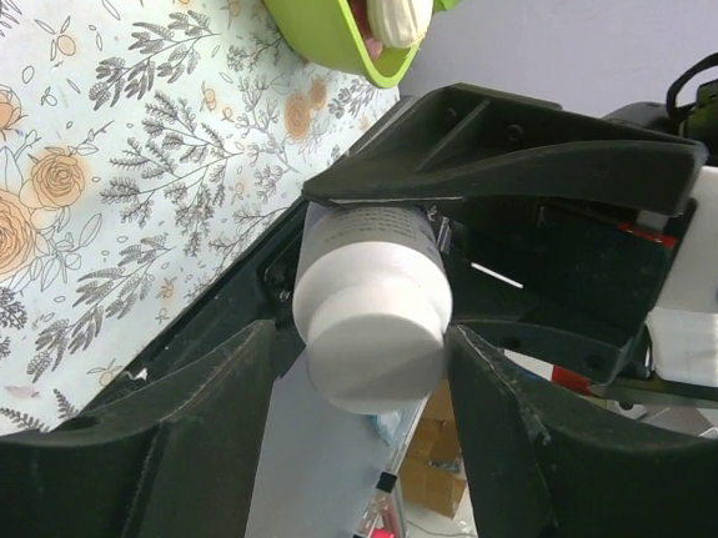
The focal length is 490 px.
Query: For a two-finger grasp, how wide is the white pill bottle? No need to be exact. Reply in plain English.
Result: Roughly 2 inches.
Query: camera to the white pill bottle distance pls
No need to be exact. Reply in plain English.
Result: That's 5 inches.
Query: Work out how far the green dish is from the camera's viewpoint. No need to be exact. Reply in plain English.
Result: Its depth is about 13 inches.
